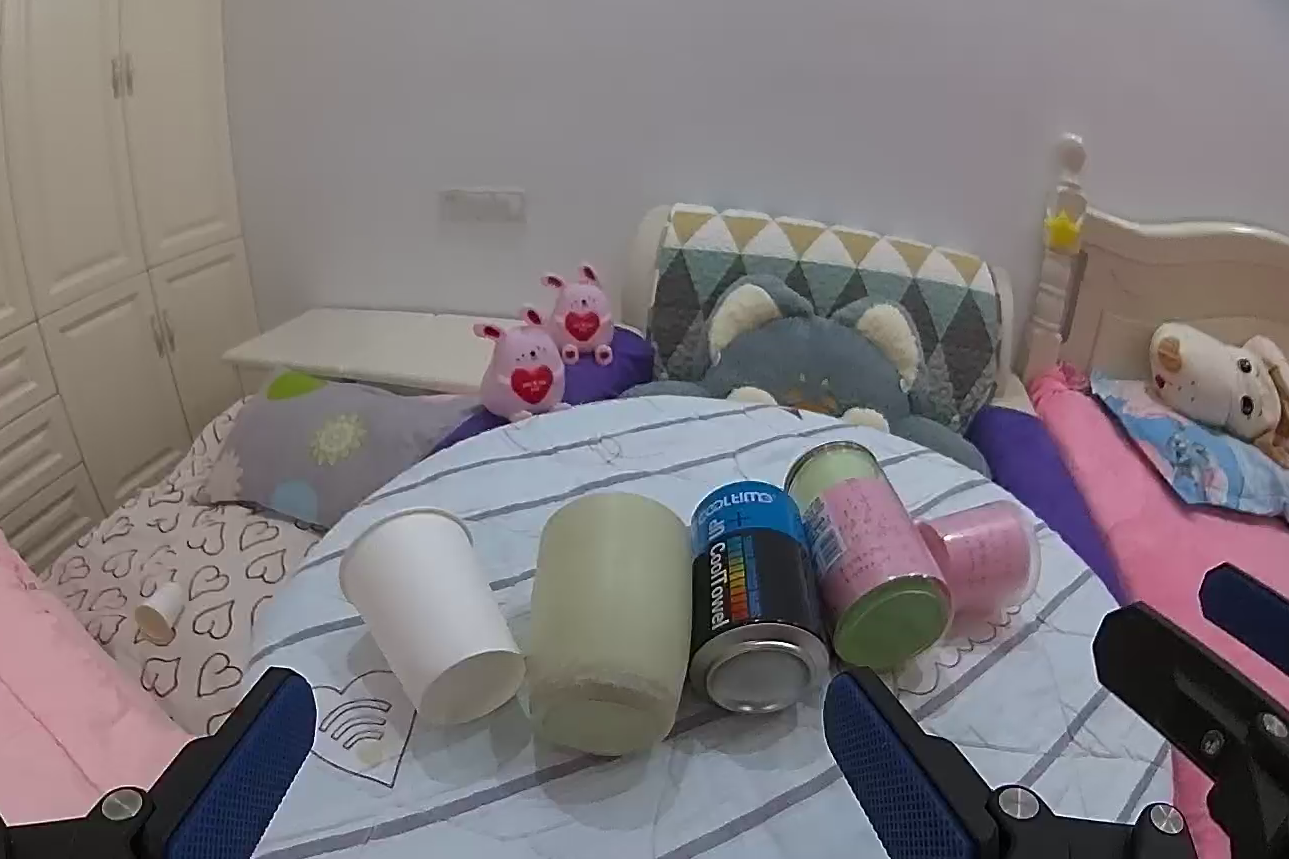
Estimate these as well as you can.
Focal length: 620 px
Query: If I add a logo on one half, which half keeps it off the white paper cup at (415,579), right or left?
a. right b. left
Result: a
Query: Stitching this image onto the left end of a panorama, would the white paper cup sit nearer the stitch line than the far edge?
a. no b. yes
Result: a
